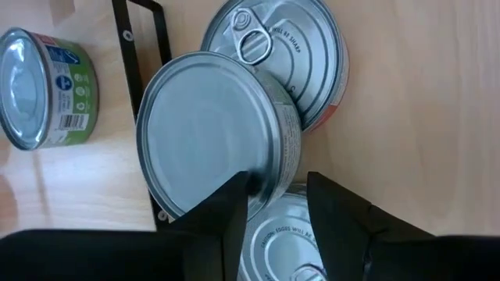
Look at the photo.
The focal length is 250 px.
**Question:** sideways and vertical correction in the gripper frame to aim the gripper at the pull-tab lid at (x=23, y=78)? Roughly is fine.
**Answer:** 17 centimeters to the left, then 4 centimeters up

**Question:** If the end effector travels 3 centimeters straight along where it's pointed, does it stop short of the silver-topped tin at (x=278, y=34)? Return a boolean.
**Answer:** true

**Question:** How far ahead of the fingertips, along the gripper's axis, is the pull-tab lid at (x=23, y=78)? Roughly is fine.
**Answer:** ~8 centimeters

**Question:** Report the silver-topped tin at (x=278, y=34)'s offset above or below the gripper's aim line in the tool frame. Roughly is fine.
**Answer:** 6 centimeters up

